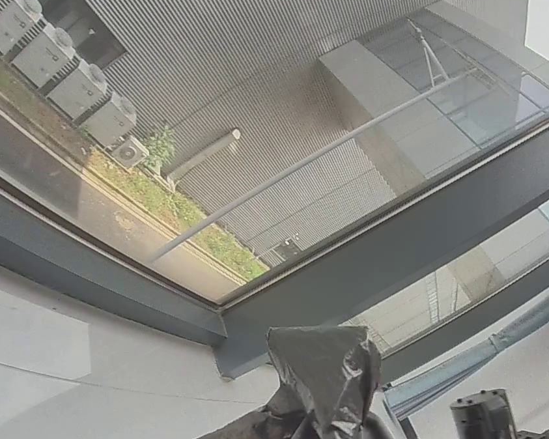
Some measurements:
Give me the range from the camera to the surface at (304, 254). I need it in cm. 81.6 cm.
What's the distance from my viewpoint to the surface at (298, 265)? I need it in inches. 32.0 in.
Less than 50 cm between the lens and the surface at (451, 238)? No.
